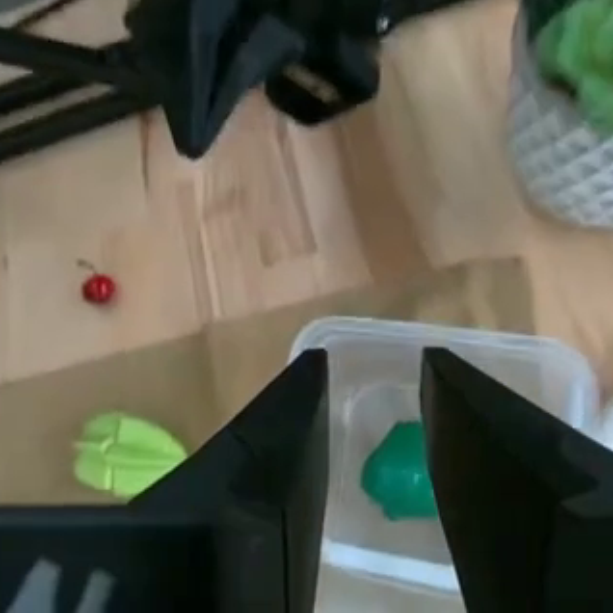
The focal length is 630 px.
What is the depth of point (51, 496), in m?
0.45
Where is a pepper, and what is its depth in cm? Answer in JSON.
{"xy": [396, 469], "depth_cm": 35.3}
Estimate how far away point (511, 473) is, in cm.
6.7
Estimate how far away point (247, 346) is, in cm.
45.3
